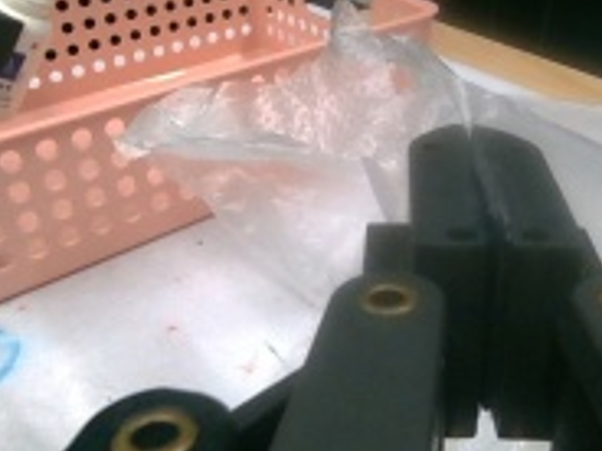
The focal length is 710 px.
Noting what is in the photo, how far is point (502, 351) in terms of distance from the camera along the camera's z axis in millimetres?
80

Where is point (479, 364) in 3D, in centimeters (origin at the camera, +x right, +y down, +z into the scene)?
(2.1, 1.6, 8.3)

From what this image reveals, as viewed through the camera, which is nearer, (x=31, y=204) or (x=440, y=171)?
(x=440, y=171)

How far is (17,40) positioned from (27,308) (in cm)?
11.8

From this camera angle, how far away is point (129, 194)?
35.2 cm

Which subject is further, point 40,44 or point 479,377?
point 40,44

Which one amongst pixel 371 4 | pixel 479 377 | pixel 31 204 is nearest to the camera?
pixel 479 377

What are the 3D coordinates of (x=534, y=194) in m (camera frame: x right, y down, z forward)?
(0.030, -0.004, 0.087)

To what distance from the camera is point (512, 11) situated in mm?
1478

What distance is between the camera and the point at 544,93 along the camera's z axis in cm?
50.6

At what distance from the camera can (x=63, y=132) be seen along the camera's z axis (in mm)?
319

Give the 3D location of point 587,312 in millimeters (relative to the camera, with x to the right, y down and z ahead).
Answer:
(28, 9, 67)

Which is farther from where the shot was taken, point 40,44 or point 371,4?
point 371,4

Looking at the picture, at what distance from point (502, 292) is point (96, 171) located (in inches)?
11.22

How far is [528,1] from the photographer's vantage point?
56.98 inches

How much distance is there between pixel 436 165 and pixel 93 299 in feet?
0.88

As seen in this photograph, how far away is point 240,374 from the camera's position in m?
0.29

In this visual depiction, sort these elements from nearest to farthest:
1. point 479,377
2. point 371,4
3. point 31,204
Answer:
point 479,377 < point 31,204 < point 371,4

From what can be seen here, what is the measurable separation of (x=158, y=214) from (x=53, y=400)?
0.11 metres

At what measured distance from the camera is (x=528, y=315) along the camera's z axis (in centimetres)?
7.7

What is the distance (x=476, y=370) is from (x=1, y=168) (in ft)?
0.89

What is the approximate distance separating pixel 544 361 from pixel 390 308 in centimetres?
2.1

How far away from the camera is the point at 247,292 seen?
13.18 inches
